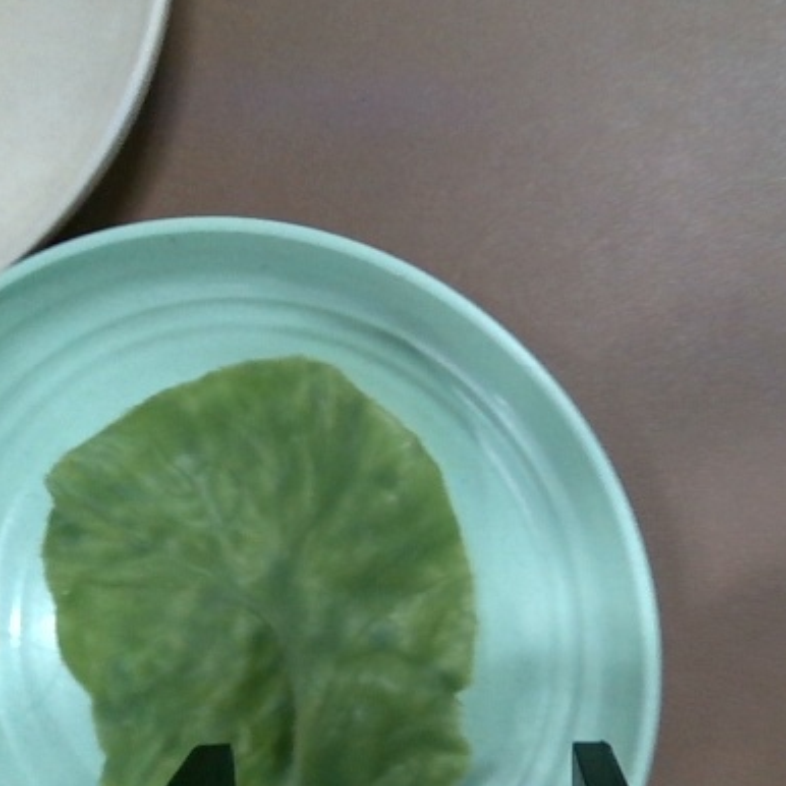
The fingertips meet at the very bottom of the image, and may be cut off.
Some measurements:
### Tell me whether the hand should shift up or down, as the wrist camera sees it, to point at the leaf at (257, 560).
Up.

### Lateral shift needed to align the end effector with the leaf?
Left by 0.033 meters.

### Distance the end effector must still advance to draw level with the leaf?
About 0.015 meters.

